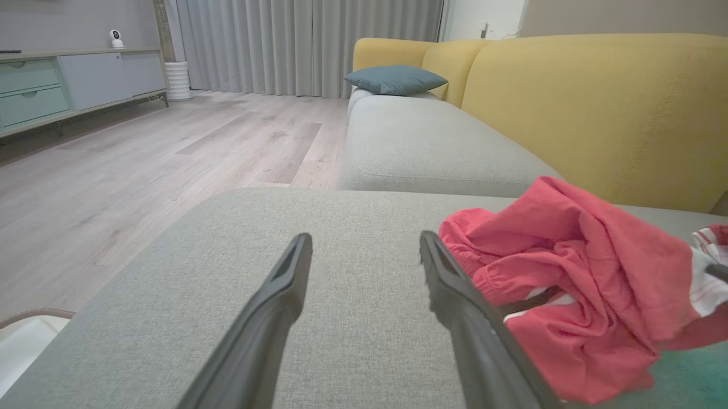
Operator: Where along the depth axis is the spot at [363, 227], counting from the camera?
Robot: It's about 35.6 cm away.
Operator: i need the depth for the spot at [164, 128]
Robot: That's 195.9 cm.
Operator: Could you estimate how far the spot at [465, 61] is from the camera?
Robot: About 150.8 cm.
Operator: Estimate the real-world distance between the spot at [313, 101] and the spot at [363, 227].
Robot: My estimate is 318.7 cm.
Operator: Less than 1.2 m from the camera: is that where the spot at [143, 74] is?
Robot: Nope
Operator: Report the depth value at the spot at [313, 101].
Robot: About 318.8 cm from the camera.
